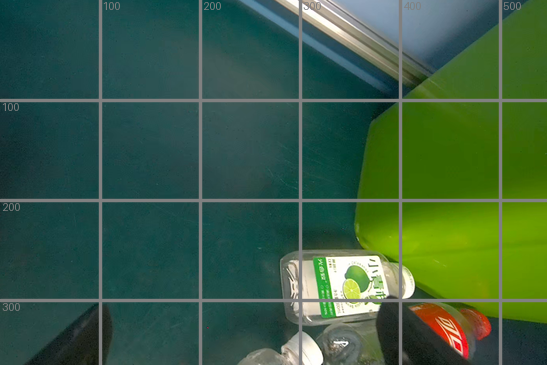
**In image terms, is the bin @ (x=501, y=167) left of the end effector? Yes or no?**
no

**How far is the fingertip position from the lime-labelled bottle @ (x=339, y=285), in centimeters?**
21.0

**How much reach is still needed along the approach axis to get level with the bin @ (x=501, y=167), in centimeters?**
12.6

